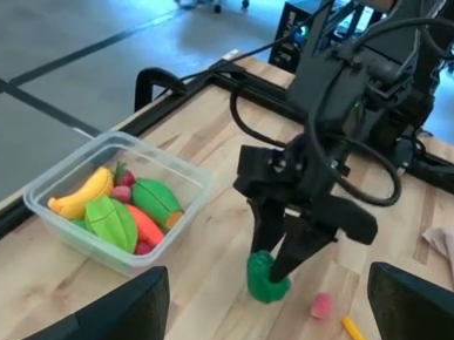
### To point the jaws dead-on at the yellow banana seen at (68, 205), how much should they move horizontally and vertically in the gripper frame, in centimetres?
The gripper should go 20.5 cm to the left and 8.7 cm down.

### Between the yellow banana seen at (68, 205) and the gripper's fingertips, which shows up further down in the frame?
The gripper's fingertips are further down in the frame.

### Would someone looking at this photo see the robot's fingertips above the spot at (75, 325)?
Yes.

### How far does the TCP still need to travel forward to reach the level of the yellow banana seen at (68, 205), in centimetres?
Approx. 32.8 cm.

